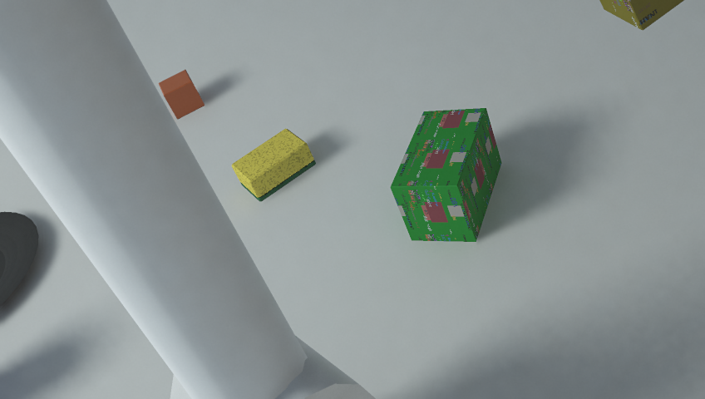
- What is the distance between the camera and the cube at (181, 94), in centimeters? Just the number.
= 124.2
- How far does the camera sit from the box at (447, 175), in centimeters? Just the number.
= 83.1
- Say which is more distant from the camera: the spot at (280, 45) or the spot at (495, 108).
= spot at (280, 45)
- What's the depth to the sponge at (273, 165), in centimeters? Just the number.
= 102.6
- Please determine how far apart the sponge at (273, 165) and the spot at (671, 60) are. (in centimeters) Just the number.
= 48.6
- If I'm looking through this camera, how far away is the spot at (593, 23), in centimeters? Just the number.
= 108.7
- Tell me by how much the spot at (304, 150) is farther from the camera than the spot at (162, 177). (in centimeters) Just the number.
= 58.6
